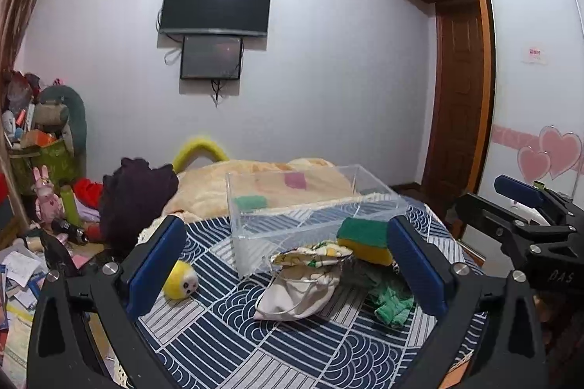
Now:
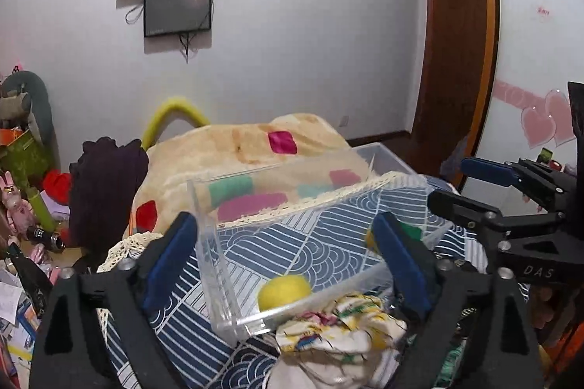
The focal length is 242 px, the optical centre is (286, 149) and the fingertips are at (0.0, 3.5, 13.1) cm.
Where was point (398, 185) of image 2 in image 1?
[377, 199]
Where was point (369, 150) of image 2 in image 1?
[350, 170]
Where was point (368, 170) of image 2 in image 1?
[352, 188]
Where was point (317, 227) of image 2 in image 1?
[310, 218]
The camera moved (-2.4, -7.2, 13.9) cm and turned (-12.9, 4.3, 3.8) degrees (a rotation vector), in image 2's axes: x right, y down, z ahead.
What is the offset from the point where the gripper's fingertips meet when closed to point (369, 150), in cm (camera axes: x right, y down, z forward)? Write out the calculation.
In image 1: (350, 170)
Lens distortion: small
Corrected for the turn = (350, 170) rotated by (12.9, -4.3, -3.8) degrees = (331, 112)
Shift in x = 331 - 369 = -38 px
Pixels from centre = 331 - 286 = 45 px
Depth = (focal length * move right - pixels from centre * move ahead) / shift = (242 * (-2.4) - 45 * 13.9) / (-38) = (-580.8 - 625.5) / (-38) = -1206.3 / (-38) = 31.7 cm
Right of the camera ≈ 11.4 cm
Down from the camera ≈ 0.1 cm
Offset = (right, down, depth) - fingertips = (11.4, 0.1, 31.7) - (0.0, 3.5, 13.1) = (11.4, -3.4, 18.6) cm
Between the fingers? no
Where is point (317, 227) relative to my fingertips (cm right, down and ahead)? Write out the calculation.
In image 1: (310, 218)
Lens distortion: small
Corrected for the turn = (310, 218) rotated by (12.9, -4.3, -3.8) degrees = (294, 161)
Shift in y = 161 - 227 = -66 px
Pixels from centre = 161 - 149 = 12 px
Depth = (focal length * move down - pixels from centre * move ahead) / shift = (242 * (-7.2) - 12 * 13.9) / (-66) = (-1742.4 - 166.8) / (-66) = -1909.2 / (-66) = 28.9 cm
Right of the camera ≈ 3.9 cm
Down from the camera ≈ 9.7 cm
Offset = (right, down, depth) - fingertips = (3.9, 9.7, 28.9) - (0.0, 3.5, 13.1) = (3.9, 6.2, 15.8) cm
Between the fingers? no
